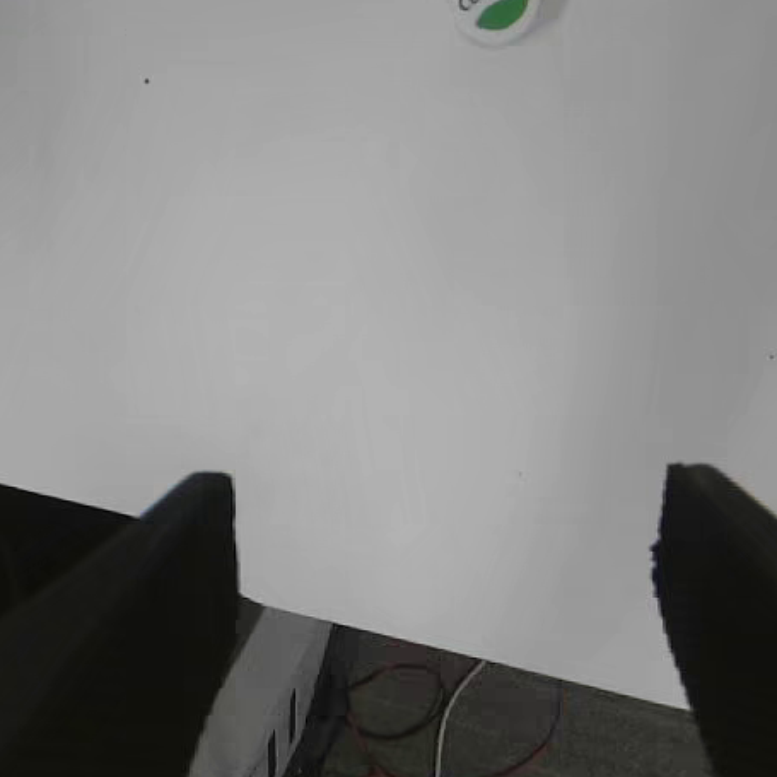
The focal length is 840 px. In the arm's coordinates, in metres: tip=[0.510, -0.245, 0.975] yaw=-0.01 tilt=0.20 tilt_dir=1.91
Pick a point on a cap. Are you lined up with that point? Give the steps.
Cap: at (501, 4)
Going straight down, the gripper lands at: (476, 303)
Gap right in the image ≈ 0.007 m
Gap up in the image ≈ 0.099 m
Image right, in the arm's axes = (cos(yaw), sin(yaw)) = (cos(-0.01), sin(-0.01)) = (1.000, -0.010)
Image up, in the arm's axes = (-sin(yaw), cos(yaw)) = (0.010, 1.000)
Move = gap right * image right + gap up * image up = 0.007 * (1.000, -0.010) + 0.099 * (0.010, 1.000) = (0.008, 0.099) m
Target = tip + move = (0.510, -0.245) + (0.008, 0.099) = (0.518, -0.146) m
Distance to move = sqrt(0.008^2 + 0.099^2) = 0.099 m
Lined up (within 0.02 m)? 0.099 >= 0.02, so no
